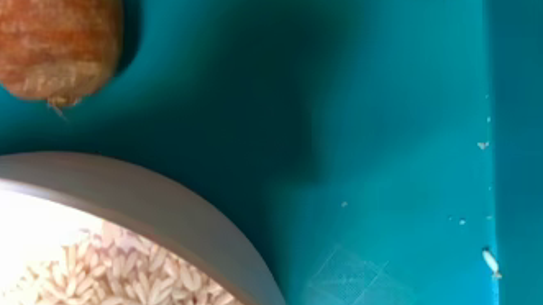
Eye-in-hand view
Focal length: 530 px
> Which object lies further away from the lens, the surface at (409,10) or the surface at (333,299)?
The surface at (333,299).
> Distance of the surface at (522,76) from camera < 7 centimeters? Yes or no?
No.
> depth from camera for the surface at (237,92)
11.7 centimeters.
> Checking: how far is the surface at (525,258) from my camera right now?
12.1 centimeters.
